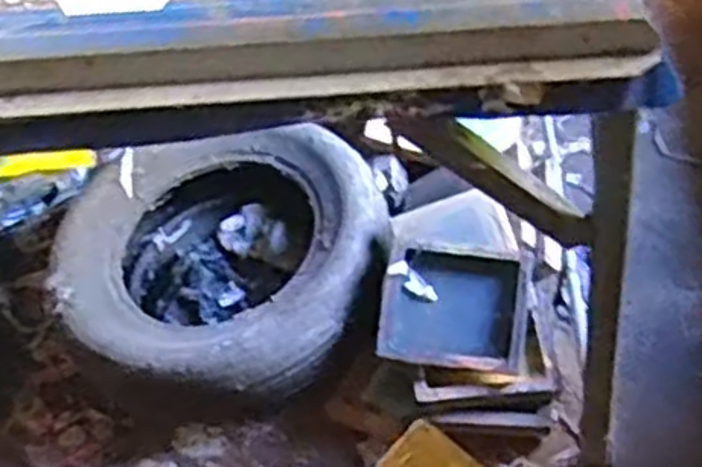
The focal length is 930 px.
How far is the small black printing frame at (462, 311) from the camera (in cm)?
155.4
